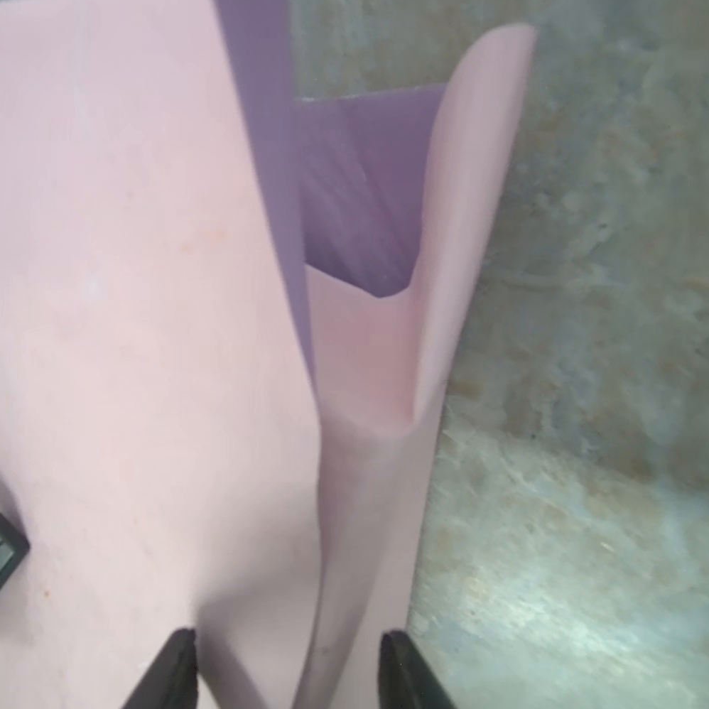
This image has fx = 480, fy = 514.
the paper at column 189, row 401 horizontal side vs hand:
Left.
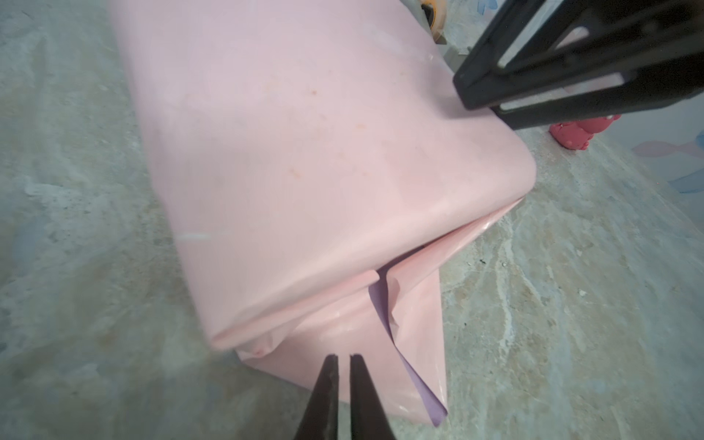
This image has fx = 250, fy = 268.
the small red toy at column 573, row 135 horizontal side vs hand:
Right.
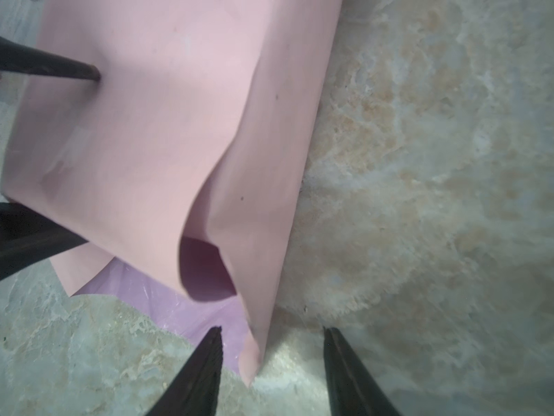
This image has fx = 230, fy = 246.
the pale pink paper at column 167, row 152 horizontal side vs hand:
Left.
